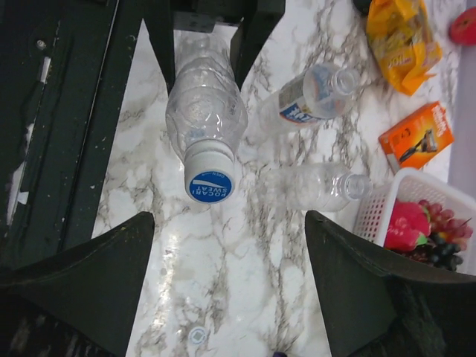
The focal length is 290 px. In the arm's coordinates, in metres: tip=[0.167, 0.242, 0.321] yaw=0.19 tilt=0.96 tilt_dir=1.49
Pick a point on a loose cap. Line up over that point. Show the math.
Loose cap: pixel (196, 335)
Going straight down, the gripper lands at: (162, 202)
Error right in the picture ≈ 0.052 m
Error up in the picture ≈ -0.208 m
Picture right, in the arm's axes = (cos(yaw), sin(yaw)) = (cos(0.19), sin(0.19)) = (0.982, 0.189)
Picture up, in the arm's axes = (-sin(yaw), cos(yaw)) = (-0.189, 0.982)
Move = error right * picture right + error up * picture up = 0.052 * (0.982, 0.189) + (-0.208) * (-0.189, 0.982) = (0.090, -0.194) m
New position = tip + move = (0.167, 0.242) + (0.090, -0.194) = (0.257, 0.048) m
Distance to move = sqrt(0.090^2 + (-0.194)^2) = 0.214 m
Lined up already (within 0.02 m)? 0.214 >= 0.02, so no
